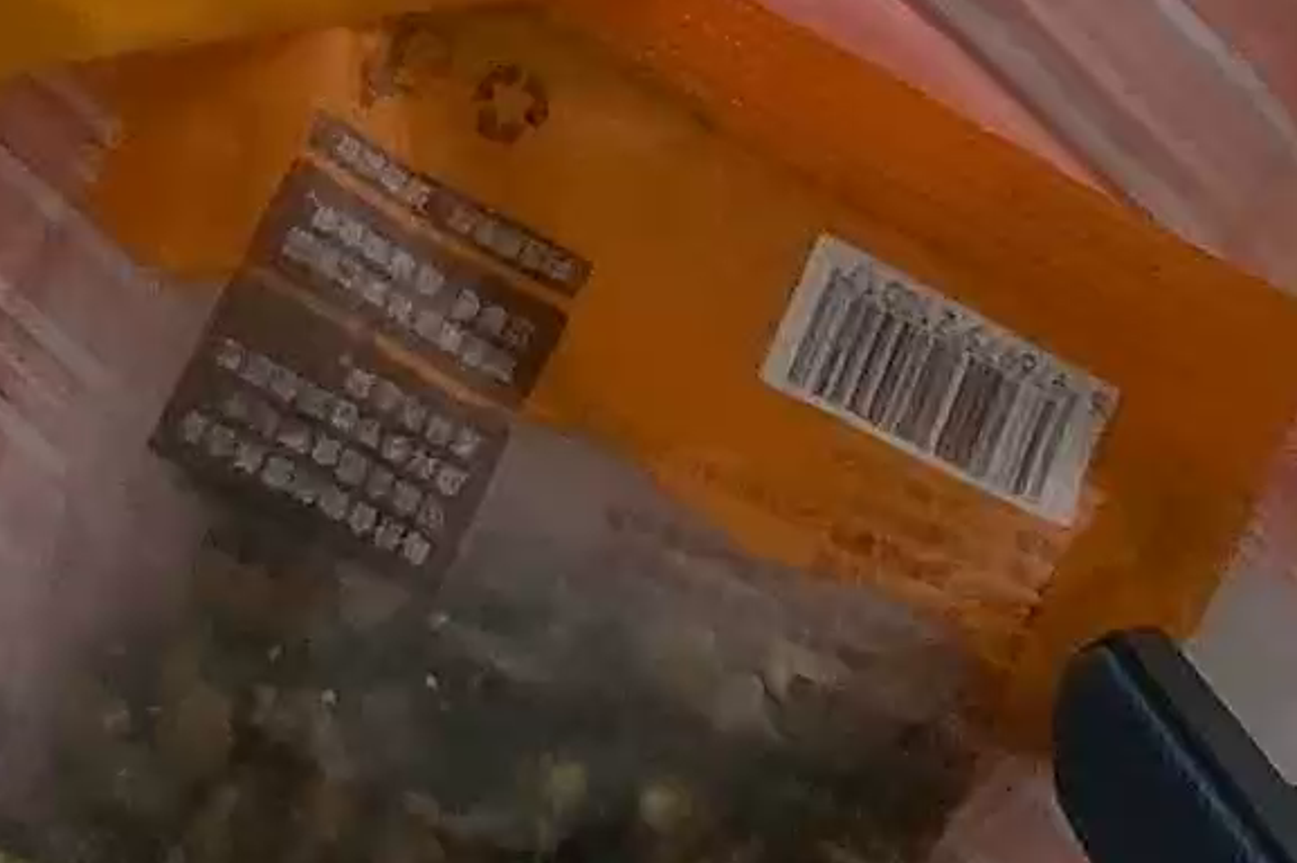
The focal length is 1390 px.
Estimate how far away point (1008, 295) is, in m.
0.131
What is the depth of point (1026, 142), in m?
0.133
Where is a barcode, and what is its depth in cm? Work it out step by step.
Position in the image: (909, 365)
Edge pixels: (910, 453), (977, 316)
Size in pixels = sqrt((977 - 910)^2 + (453 - 316)^2) = 153 px
Real size: about 1.5 cm
Depth = focal length * real size / size in pixels = 1390 * 1.5 / 153 = 13.6 cm
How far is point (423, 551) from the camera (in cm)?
13.0
